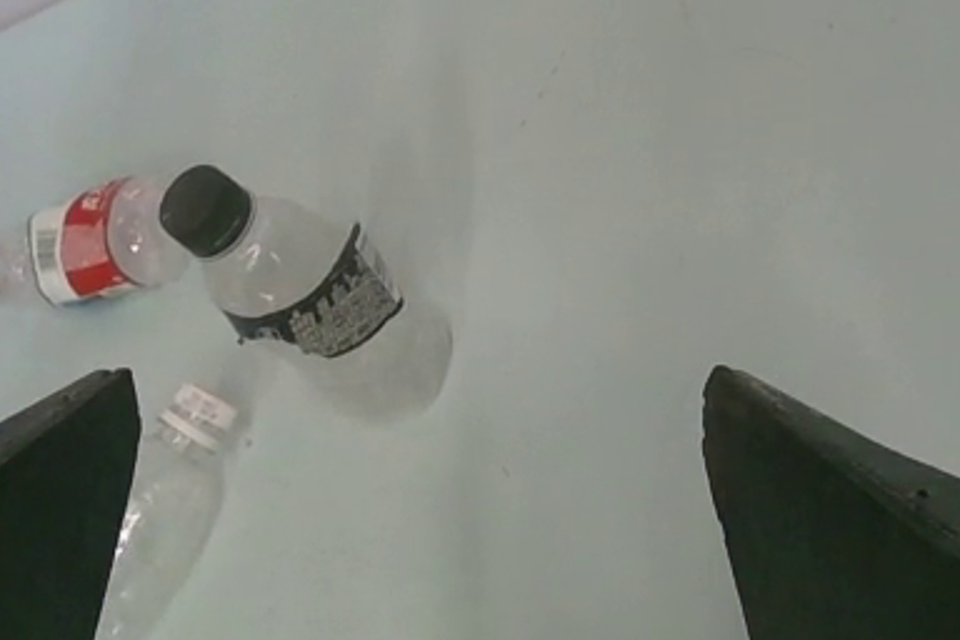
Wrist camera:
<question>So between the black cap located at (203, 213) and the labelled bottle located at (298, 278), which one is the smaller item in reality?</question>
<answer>The black cap</answer>
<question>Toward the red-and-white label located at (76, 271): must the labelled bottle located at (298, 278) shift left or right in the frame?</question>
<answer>Left</answer>
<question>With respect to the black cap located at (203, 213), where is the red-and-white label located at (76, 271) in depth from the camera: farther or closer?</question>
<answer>Farther</answer>
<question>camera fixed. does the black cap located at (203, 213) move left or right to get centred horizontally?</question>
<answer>Right</answer>
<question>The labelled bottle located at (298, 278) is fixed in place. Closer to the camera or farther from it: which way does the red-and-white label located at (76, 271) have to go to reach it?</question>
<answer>Closer</answer>
